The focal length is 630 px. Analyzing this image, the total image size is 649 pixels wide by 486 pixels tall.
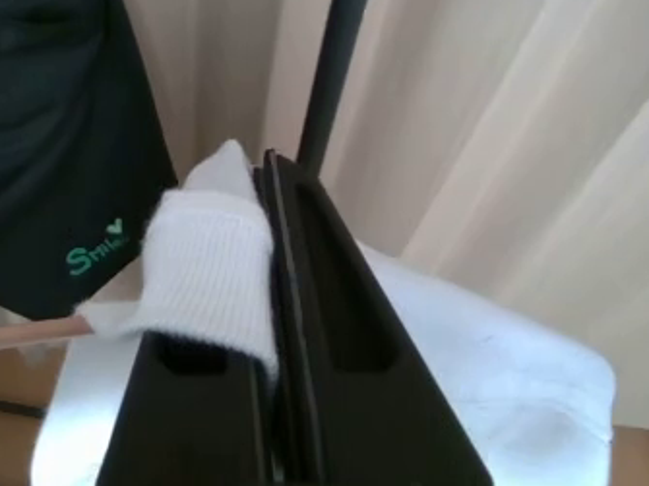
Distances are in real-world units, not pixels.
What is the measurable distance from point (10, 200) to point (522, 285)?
2.470 ft

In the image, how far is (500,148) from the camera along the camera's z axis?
30.32 inches

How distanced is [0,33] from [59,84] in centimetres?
7.1

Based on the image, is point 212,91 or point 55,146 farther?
point 212,91

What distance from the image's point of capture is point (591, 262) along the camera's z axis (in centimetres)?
94.1

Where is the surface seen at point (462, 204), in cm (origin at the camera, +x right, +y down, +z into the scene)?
(17.6, -5.3, 86.3)

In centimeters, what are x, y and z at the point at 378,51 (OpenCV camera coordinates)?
(5.5, -20.3, 66.5)

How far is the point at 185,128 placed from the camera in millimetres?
823

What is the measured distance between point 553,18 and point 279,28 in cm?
25.7

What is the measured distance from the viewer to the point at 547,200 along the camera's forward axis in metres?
0.84

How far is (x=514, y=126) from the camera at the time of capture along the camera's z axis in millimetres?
739

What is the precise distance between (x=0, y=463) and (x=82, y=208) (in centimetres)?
72.8

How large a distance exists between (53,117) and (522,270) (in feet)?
2.33

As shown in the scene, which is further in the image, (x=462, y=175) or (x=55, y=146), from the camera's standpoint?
(x=462, y=175)

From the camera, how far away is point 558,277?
98.2 centimetres

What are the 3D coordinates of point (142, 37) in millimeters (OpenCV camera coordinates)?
(-211, -240, 689)

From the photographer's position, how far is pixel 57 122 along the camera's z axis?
536 millimetres

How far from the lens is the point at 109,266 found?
737 millimetres

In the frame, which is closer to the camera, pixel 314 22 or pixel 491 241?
pixel 314 22

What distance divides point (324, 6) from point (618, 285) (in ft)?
2.08

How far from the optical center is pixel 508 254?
3.113 feet
